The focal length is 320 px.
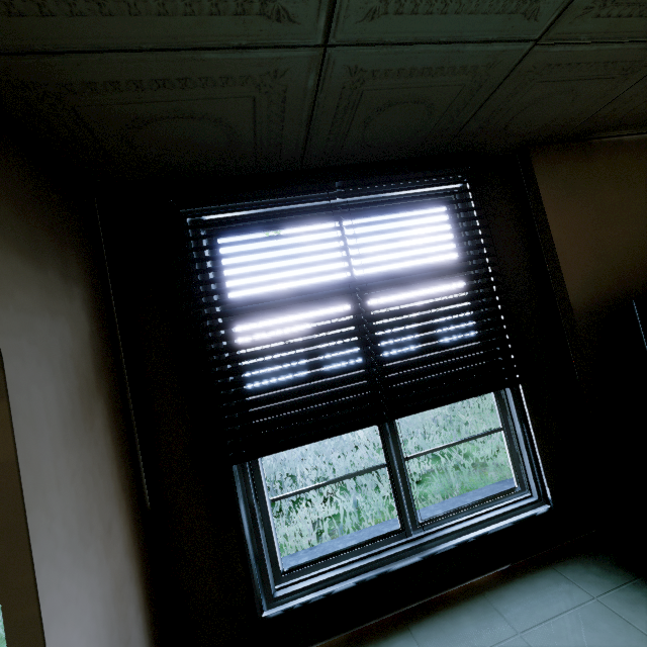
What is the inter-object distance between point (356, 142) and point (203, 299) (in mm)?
1306

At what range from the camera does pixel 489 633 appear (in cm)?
171

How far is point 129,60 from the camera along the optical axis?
1.15m

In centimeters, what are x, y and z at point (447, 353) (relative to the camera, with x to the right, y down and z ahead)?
(83, 20, 218)

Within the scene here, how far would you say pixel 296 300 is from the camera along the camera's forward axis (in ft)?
6.57

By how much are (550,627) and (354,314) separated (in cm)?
193

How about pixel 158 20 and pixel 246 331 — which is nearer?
pixel 158 20

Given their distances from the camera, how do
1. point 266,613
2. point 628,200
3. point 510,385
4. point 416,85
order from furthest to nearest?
1. point 628,200
2. point 510,385
3. point 266,613
4. point 416,85

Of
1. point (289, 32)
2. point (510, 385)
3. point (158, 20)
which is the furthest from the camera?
point (510, 385)

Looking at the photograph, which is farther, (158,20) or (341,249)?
(341,249)

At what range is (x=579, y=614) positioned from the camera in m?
1.71

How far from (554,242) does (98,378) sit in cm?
302

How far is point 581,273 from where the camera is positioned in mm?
2365

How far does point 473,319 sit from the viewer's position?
2.20 meters

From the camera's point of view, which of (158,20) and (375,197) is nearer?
(158,20)

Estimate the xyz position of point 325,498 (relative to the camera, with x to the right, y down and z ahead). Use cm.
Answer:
(2, 244, 450)

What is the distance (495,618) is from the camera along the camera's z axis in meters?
1.79

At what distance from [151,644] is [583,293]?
3362mm

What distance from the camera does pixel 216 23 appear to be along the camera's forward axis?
1.09 metres

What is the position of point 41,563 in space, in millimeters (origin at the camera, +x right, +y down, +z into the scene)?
(-898, 765, 1031)

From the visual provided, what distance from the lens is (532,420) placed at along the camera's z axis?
7.45 ft

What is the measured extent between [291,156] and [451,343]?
1558 mm

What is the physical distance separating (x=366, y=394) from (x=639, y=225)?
8.33 ft
